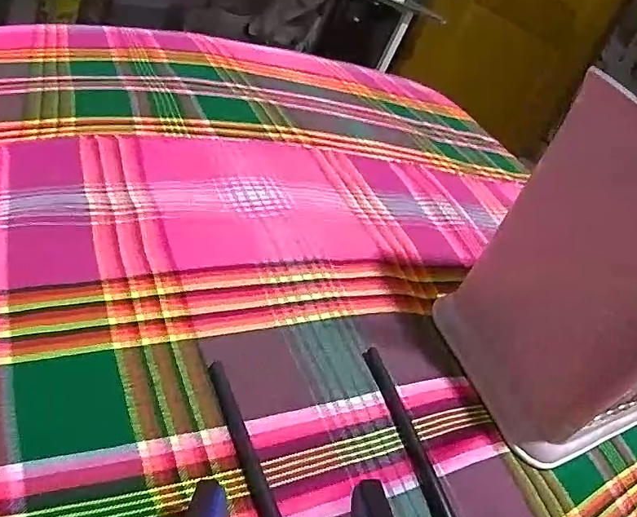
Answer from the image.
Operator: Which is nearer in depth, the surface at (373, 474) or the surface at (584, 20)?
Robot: The surface at (373, 474).
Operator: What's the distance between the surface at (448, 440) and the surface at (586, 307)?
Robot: 75 millimeters.
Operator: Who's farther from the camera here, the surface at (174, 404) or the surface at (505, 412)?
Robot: The surface at (505, 412).
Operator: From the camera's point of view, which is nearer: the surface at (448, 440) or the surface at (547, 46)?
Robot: The surface at (448, 440).
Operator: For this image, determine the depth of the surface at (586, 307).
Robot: 173 millimeters.
